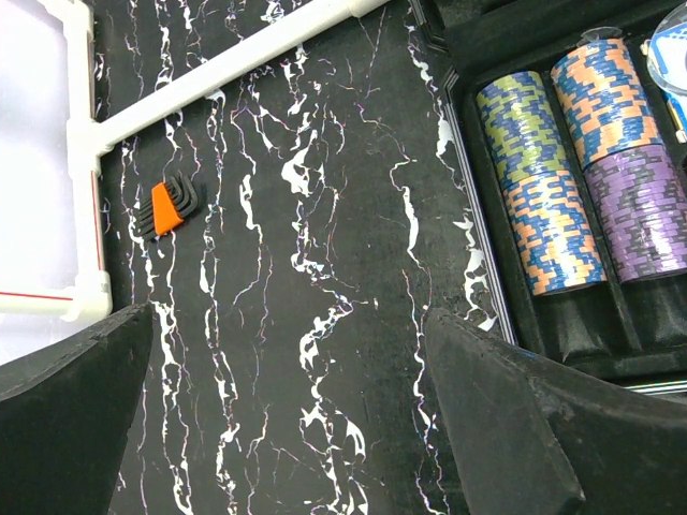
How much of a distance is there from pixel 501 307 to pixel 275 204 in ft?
0.70

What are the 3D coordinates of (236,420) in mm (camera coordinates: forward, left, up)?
(385, 91, -138)

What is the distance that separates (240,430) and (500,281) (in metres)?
0.24

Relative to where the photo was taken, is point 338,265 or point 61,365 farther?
point 338,265

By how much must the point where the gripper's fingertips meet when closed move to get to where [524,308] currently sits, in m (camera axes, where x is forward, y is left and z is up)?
(0.131, -0.122, -0.010)

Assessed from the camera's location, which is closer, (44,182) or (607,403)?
(607,403)

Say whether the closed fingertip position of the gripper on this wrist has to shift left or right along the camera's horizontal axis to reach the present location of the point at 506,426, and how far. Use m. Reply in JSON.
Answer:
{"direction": "right", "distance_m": 0.051}

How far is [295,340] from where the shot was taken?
376 mm

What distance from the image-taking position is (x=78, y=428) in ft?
0.31

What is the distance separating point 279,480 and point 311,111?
0.31m

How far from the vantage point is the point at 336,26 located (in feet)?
1.34

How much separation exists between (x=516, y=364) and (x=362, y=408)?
26.3 cm

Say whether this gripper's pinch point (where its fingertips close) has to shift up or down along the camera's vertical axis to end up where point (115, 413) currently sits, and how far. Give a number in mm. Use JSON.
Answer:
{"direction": "down", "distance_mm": 21}

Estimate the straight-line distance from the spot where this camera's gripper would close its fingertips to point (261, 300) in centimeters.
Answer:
25.2

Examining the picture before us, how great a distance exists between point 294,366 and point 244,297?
7.7 cm

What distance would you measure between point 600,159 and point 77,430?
28.4cm

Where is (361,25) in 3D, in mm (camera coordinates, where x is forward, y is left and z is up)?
(397, -14, 197)

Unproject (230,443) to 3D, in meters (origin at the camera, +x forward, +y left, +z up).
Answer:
(0.384, 0.097, -0.159)

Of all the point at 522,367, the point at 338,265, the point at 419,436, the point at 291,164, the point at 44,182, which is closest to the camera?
the point at 522,367

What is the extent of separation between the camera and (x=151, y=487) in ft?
1.34

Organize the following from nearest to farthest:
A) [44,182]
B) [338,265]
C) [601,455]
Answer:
[601,455], [338,265], [44,182]

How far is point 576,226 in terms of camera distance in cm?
27.1

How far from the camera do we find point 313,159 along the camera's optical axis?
0.40 m

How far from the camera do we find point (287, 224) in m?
0.40

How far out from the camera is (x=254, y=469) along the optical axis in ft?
1.22

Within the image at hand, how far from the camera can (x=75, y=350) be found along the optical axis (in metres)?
0.10
